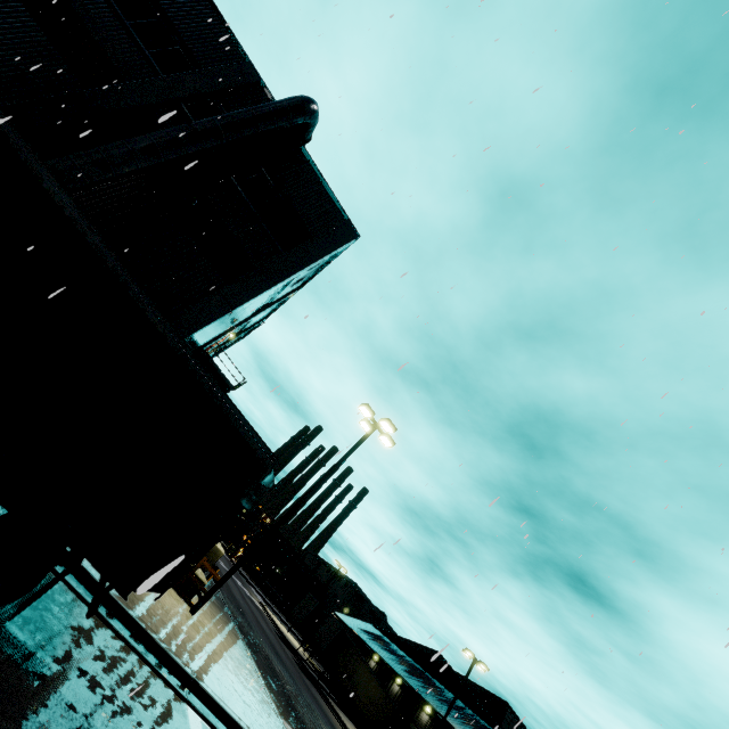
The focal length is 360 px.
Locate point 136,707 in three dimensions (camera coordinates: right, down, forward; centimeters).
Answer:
(-383, 575, 611)

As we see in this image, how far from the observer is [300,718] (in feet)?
54.5

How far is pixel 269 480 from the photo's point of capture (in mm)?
7043

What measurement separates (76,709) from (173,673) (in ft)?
12.8

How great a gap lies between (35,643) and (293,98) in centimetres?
1829

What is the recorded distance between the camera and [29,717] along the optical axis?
416cm

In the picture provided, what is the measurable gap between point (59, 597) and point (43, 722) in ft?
9.56

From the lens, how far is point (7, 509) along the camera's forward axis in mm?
7109

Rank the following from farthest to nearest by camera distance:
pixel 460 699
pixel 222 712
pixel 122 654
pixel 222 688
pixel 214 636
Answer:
pixel 460 699
pixel 214 636
pixel 222 688
pixel 222 712
pixel 122 654

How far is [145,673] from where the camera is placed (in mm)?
7238

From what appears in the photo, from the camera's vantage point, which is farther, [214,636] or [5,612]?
[214,636]

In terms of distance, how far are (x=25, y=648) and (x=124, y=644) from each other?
10.3ft

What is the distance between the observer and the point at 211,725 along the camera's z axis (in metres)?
7.98

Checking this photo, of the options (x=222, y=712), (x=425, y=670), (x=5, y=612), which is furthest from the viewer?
(x=425, y=670)

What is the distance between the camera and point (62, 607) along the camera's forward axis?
6.42 meters

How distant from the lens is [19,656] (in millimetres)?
4719

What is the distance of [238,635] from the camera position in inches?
661

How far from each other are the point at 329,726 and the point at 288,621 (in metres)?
55.7

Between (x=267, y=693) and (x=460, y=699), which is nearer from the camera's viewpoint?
(x=267, y=693)

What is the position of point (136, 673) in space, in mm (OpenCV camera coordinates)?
(-4344, 5883, 6934)

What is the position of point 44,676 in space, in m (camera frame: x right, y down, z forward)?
(-4.25, 4.14, 4.85)

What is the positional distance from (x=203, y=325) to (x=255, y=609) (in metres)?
34.0

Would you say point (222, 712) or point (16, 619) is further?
point (222, 712)
